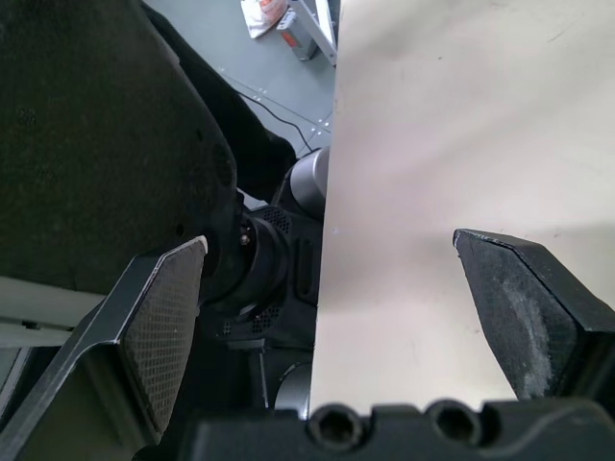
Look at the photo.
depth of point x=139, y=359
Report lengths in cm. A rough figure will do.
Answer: From where the picture was taken, point x=139, y=359 is about 6 cm away.
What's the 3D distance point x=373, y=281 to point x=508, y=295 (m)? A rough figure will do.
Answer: Between point x=373, y=281 and point x=508, y=295, the distance is 0.12 m.
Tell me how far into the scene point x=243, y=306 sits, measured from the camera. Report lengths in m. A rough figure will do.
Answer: In this image, the depth of point x=243, y=306 is roughly 0.33 m.
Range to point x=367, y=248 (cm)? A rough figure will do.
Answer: The distance from the camera to point x=367, y=248 is 20 cm.
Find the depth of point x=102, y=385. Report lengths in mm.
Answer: The camera sees point x=102, y=385 at a depth of 60 mm.
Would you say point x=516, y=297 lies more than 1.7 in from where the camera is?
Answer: Yes
